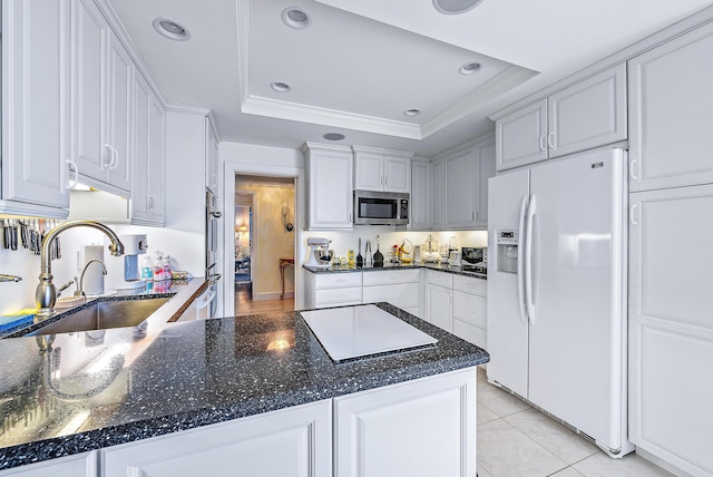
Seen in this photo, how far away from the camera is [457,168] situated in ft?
11.8

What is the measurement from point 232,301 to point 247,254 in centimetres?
316

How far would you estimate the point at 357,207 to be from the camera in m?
3.57

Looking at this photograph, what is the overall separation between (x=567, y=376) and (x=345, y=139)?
9.33 ft

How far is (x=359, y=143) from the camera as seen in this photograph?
3.45 m

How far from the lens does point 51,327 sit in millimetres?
1283

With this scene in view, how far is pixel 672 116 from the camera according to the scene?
1525 millimetres

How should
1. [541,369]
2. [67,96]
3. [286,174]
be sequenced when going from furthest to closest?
[286,174] → [541,369] → [67,96]

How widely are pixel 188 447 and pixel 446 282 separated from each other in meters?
2.93

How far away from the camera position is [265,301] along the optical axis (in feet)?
19.7

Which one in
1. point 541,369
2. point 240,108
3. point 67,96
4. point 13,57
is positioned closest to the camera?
point 13,57

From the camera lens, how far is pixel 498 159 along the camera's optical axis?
2.51m

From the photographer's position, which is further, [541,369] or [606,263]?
[541,369]

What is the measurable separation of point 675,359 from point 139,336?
2410mm

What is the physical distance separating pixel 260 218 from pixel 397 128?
4.04 meters

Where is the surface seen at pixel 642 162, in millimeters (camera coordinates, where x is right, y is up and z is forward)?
(1564, 418, 1638)

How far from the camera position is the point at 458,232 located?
152 inches

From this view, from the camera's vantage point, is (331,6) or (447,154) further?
(447,154)

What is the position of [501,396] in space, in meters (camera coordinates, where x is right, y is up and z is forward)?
(1.16, -1.26, 2.39)

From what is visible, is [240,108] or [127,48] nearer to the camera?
[127,48]

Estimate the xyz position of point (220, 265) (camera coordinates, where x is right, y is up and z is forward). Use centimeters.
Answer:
(-154, -31, 338)

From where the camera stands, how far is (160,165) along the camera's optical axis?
2268 millimetres

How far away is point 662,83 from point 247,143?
3.45 m
